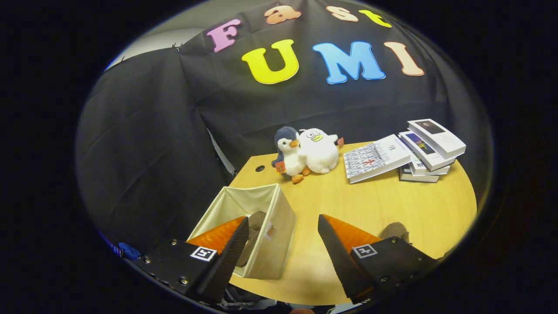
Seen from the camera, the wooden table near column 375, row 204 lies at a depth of 35.3 cm.
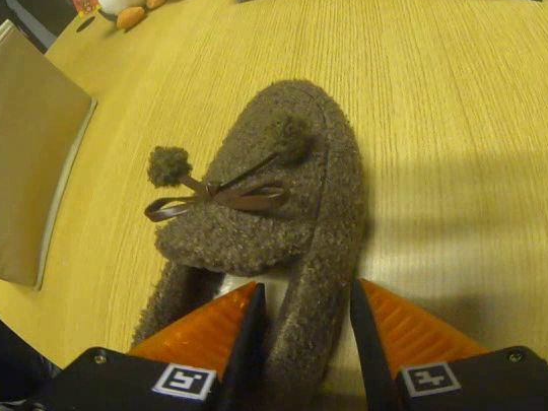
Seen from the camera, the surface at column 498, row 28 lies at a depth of 19.9 cm.
